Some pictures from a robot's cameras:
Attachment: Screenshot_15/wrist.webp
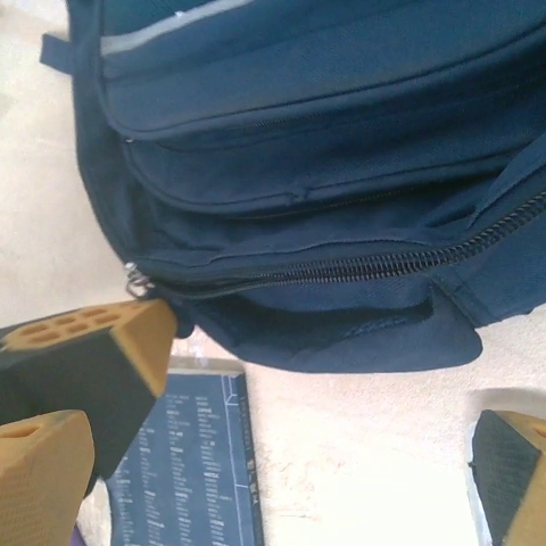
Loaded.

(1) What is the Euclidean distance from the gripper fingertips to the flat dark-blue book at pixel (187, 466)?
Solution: 8.9 in.
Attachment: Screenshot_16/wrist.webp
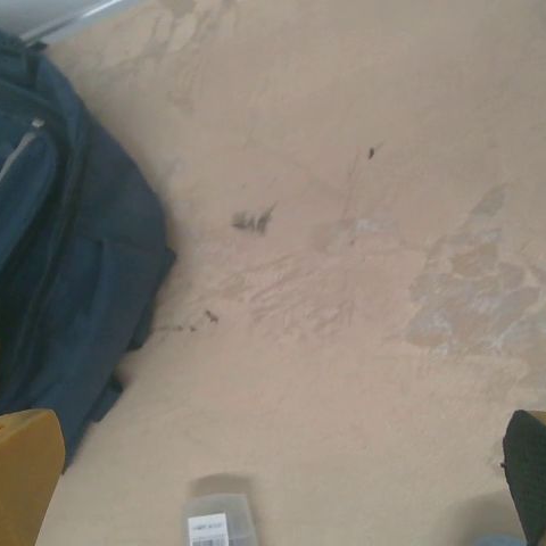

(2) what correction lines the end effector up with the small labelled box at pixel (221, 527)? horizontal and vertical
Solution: Left: 1.4 in and down: 6.9 in.
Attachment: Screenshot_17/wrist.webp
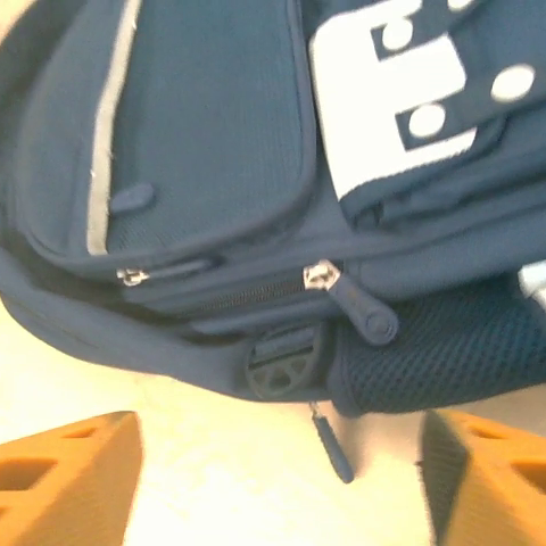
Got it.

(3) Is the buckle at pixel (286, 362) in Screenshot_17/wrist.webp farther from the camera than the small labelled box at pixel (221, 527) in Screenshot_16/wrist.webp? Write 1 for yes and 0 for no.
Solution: 0
